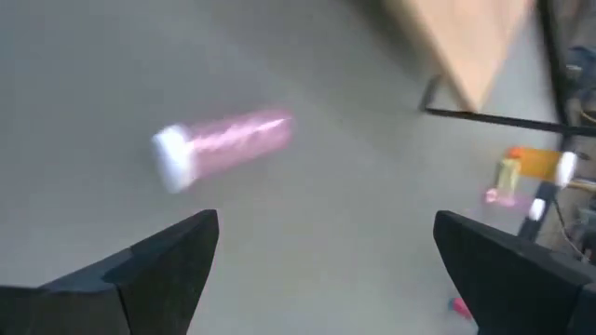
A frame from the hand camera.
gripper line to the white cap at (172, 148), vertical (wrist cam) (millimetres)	up by 16
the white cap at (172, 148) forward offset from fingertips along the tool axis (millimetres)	44
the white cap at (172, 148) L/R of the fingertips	left
